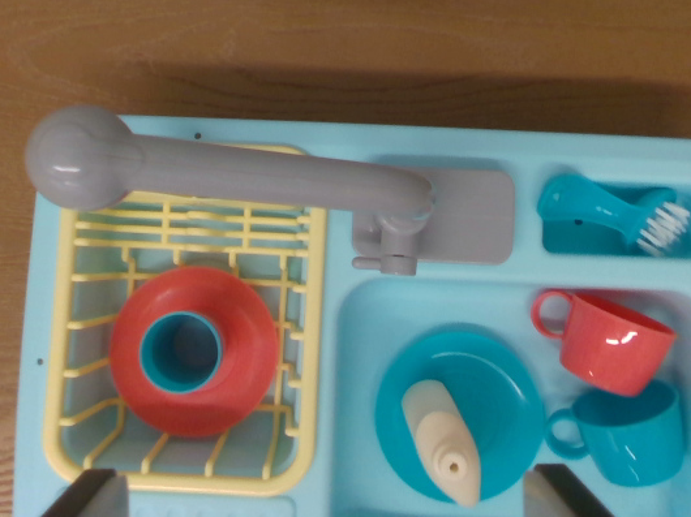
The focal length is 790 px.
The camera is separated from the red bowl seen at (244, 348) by 46.9 cm.
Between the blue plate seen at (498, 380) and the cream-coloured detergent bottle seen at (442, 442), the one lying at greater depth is the blue plate.
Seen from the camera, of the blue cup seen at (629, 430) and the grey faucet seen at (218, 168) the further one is the blue cup.
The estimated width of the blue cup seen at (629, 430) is 5.1 cm.
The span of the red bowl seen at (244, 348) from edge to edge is 9.8 cm.
